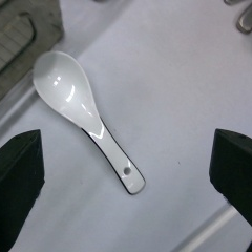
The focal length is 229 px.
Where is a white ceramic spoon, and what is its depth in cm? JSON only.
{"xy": [87, 118], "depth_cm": 19.4}
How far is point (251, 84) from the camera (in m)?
0.221
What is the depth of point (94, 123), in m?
0.194
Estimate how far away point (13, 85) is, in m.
0.196
